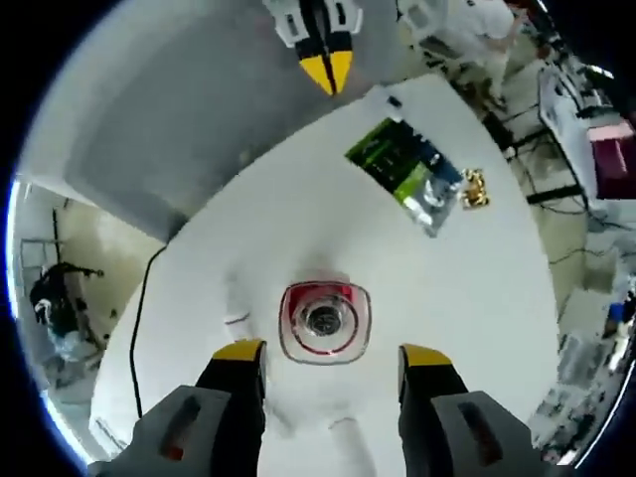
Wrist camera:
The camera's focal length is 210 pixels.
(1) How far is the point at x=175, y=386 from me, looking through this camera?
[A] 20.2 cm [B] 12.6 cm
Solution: [A]
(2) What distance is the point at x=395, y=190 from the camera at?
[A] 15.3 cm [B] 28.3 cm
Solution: [B]
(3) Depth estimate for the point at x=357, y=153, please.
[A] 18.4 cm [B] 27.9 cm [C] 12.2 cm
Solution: [B]
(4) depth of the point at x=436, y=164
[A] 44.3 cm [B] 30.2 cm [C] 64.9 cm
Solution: [B]
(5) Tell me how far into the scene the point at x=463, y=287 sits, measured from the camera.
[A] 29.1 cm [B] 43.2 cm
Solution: [A]
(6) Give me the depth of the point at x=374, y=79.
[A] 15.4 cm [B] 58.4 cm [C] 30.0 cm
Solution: [C]
